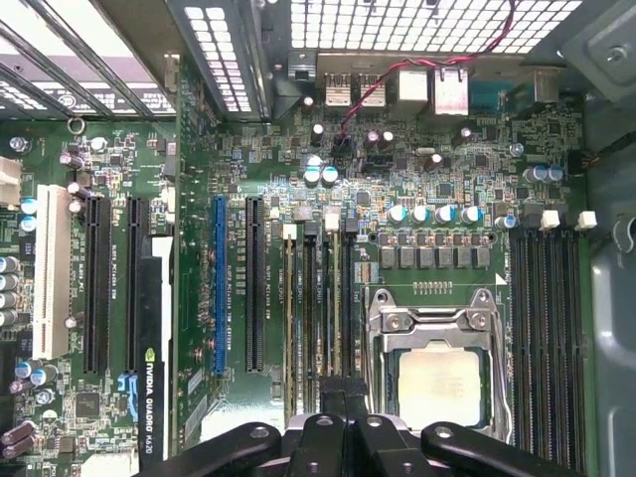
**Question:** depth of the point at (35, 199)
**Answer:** 0.205 m

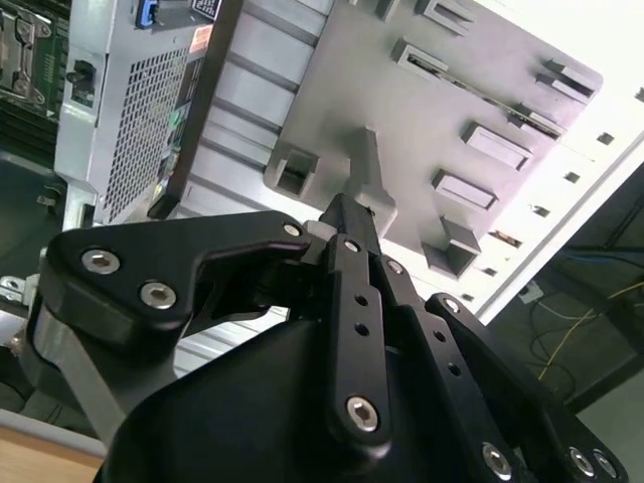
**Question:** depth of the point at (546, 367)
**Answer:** 1.641 m

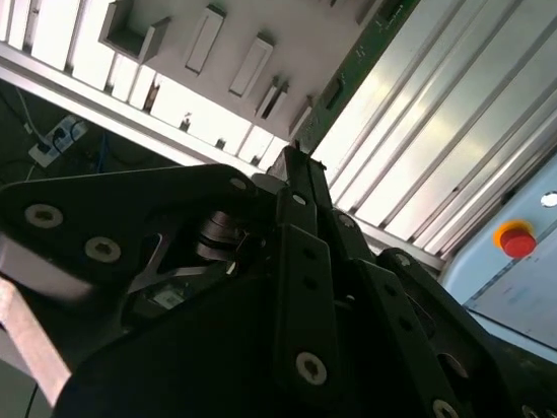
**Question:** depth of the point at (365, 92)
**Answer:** 0.369 m

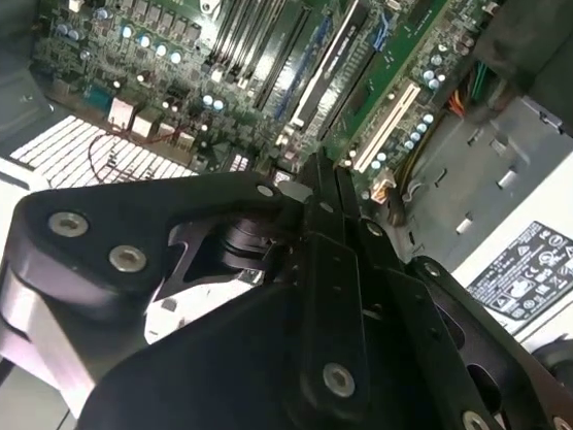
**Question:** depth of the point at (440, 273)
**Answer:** 0.122 m

